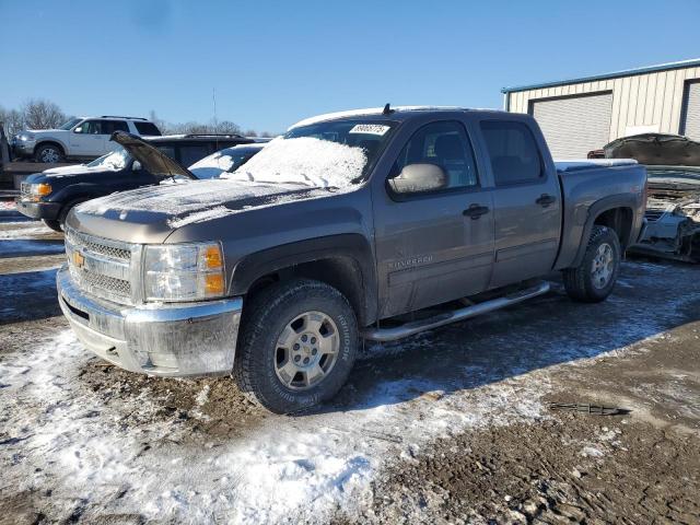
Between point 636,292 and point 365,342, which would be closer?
point 365,342

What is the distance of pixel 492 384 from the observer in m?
3.87

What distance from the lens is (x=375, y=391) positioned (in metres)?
3.76

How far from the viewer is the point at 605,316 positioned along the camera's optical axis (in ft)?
17.9

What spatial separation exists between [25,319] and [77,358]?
139 cm

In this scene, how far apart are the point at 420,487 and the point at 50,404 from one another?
2434mm

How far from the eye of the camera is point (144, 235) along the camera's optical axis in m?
3.00

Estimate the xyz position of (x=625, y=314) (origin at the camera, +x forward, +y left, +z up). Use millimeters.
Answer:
(5531, -2771, -523)

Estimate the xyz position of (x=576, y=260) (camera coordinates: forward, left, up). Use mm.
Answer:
(5387, -2226, 16)

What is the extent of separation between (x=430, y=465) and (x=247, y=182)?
8.08 ft

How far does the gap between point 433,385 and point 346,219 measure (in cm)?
134

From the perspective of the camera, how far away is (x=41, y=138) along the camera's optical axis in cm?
1900

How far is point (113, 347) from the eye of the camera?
311cm

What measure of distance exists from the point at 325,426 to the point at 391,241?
1.26m

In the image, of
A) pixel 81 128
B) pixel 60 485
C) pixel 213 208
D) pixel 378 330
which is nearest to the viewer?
pixel 60 485

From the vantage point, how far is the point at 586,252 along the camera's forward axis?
5.51 metres

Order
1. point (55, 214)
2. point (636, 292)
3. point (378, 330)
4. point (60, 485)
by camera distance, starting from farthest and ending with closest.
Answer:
point (55, 214) → point (636, 292) → point (378, 330) → point (60, 485)

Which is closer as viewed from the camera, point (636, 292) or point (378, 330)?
point (378, 330)

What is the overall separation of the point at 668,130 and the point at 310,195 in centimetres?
1652

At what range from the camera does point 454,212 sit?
13.3 ft

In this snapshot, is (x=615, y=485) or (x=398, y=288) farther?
(x=398, y=288)

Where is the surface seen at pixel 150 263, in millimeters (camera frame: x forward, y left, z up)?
(2979, 1083, -3)

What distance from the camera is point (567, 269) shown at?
5.65 meters
